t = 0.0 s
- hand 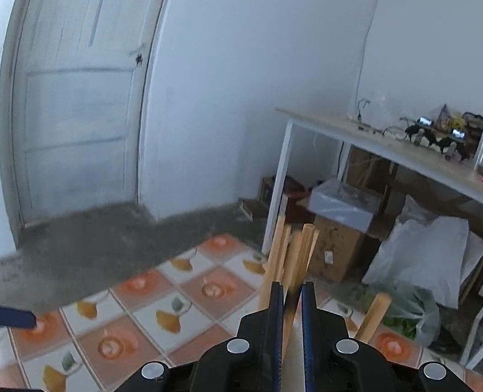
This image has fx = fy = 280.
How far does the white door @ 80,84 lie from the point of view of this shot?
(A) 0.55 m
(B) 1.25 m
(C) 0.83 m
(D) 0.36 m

(B) 1.25 m

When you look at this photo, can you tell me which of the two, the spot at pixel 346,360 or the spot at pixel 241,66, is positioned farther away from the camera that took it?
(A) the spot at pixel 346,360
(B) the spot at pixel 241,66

(B) the spot at pixel 241,66

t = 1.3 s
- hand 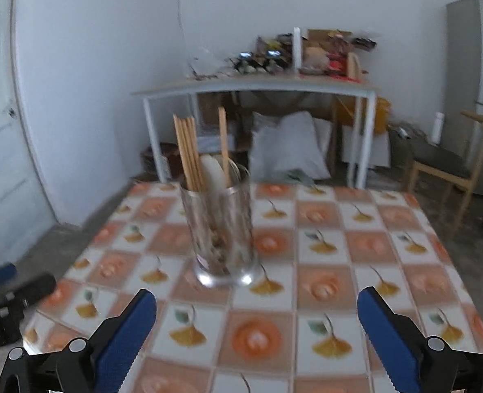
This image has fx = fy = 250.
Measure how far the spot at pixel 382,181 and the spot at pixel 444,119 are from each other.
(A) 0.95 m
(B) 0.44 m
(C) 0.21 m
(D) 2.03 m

(A) 0.95 m

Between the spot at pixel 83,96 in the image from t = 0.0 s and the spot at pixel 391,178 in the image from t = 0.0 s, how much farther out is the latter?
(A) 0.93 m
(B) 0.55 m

(B) 0.55 m

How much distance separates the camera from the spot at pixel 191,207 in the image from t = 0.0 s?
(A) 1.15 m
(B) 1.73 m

(B) 1.73 m

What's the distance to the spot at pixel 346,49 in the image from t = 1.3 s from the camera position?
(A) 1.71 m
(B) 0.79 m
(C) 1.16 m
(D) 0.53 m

(C) 1.16 m

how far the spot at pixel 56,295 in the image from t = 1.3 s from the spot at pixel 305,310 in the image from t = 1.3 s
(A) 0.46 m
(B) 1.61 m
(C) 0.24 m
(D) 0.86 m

(A) 0.46 m

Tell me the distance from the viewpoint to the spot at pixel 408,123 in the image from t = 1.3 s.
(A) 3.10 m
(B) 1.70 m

(B) 1.70 m

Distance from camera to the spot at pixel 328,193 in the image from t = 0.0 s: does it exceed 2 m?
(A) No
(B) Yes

(A) No

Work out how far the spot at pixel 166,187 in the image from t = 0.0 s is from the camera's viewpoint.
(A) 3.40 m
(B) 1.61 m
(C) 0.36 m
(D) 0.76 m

(B) 1.61 m

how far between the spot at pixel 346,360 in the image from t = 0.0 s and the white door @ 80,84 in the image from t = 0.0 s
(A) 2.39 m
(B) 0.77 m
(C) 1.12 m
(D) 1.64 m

(D) 1.64 m

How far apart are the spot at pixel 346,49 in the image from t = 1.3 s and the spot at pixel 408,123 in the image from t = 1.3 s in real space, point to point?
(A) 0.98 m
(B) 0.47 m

(A) 0.98 m

